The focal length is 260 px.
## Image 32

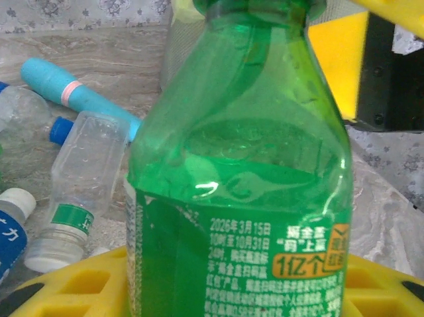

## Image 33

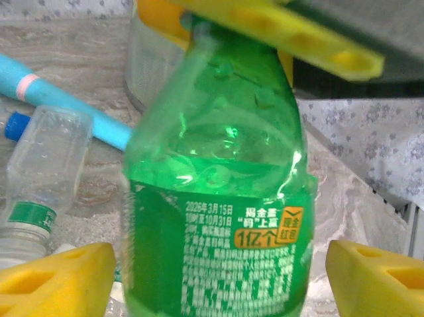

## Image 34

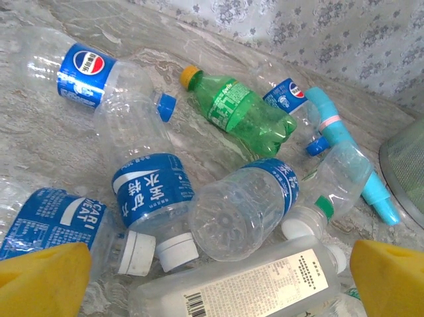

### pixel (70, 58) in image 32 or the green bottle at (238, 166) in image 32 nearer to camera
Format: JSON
{"answer": "green bottle at (238, 166) in image 32"}

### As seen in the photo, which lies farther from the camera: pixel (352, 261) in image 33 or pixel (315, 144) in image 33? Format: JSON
{"answer": "pixel (315, 144) in image 33"}

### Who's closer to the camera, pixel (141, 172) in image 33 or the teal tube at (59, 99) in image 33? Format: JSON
{"answer": "pixel (141, 172) in image 33"}

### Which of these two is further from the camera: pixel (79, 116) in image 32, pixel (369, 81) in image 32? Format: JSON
{"answer": "pixel (79, 116) in image 32"}

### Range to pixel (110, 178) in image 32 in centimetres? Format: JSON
{"answer_cm": 25.3}

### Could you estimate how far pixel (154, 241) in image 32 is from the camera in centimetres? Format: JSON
{"answer_cm": 5.1}

